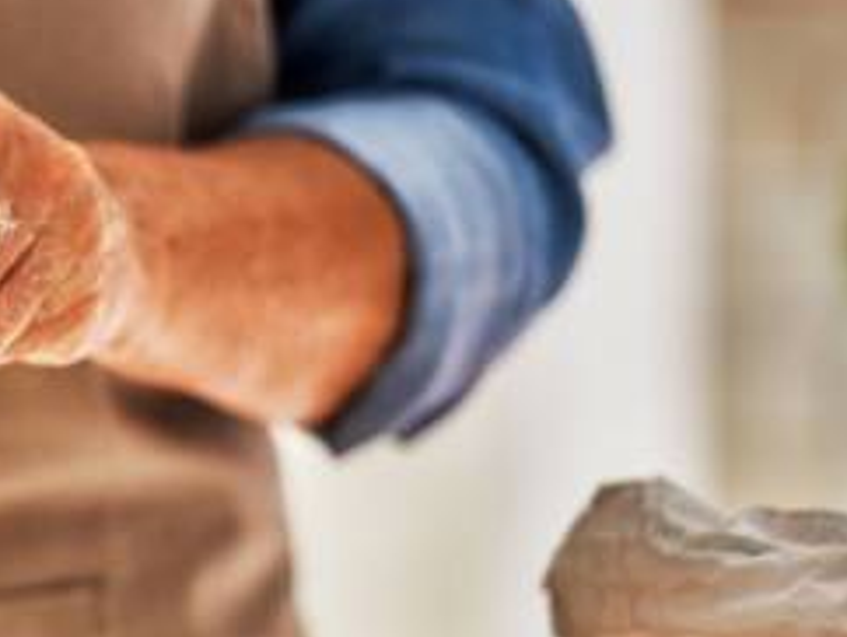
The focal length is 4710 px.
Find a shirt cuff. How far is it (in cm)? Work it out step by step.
Location: (442, 246)
Edges: (421, 96), (449, 407)
Size in pixels = √((449 - 421)² + (407 - 96)²) = 312 px
Real size ≈ 12.3 cm
Depth = focal length × real size / size in pixels = 4710 × 12.3 / 312 = 185.7 cm
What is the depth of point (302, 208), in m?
1.781
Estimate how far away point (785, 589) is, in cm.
154.7
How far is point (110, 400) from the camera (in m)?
1.783
